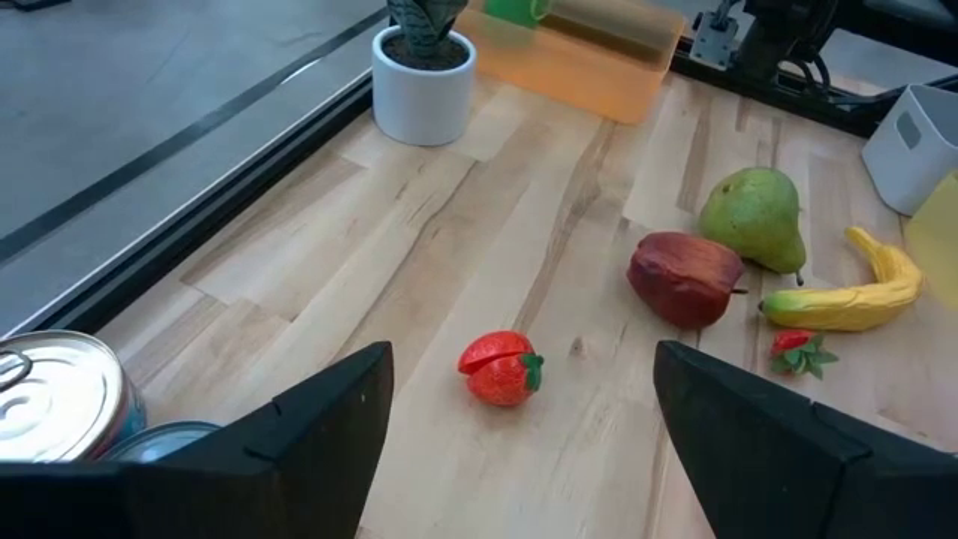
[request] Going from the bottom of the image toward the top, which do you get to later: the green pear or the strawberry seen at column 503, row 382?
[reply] the green pear
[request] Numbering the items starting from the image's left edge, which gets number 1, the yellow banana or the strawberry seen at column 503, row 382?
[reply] the strawberry
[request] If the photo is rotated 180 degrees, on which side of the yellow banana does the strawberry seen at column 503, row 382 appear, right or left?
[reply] right
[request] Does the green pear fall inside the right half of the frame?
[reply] yes
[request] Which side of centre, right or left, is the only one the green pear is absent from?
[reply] left
